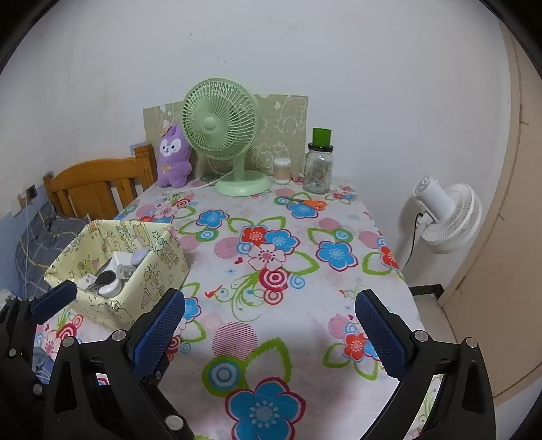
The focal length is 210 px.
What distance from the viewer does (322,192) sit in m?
0.585

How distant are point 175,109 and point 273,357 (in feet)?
2.495

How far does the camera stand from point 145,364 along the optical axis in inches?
2.42

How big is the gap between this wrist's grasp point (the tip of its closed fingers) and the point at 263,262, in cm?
23.2

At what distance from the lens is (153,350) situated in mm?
70

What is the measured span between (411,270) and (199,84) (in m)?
1.258

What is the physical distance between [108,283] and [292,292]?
291 mm

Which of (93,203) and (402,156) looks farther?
(93,203)

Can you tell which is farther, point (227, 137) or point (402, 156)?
point (402, 156)

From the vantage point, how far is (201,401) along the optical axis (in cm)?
16.7

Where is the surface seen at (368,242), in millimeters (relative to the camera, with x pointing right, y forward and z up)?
(209, 405, -22)

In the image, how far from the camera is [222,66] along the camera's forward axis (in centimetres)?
49.9

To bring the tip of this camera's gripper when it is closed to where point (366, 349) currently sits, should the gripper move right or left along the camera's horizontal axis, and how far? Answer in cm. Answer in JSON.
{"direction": "right", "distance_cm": 12.6}

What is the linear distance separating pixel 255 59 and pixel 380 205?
27.64 inches

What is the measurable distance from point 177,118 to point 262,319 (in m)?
0.693

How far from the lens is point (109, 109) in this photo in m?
0.552

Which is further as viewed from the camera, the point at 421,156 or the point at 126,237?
the point at 421,156

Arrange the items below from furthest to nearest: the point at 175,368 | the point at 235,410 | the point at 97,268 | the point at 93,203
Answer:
the point at 93,203
the point at 97,268
the point at 175,368
the point at 235,410

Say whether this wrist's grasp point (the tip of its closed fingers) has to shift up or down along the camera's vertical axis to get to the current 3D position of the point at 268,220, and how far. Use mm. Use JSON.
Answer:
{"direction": "up", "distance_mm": 63}

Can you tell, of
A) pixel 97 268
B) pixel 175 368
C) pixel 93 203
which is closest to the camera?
pixel 175 368

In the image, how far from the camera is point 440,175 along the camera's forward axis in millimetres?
633

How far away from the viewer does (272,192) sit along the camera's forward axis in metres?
0.589

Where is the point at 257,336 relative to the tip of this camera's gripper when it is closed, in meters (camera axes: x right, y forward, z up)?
(-0.016, 0.116, -0.098)

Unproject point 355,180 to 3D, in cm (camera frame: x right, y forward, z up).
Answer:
(31.3, 70.0, 18.7)

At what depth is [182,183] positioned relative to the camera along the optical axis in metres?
0.639

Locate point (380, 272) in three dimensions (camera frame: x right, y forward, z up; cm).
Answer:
(20.1, 33.4, -7.2)

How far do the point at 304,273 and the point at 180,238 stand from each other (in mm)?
262
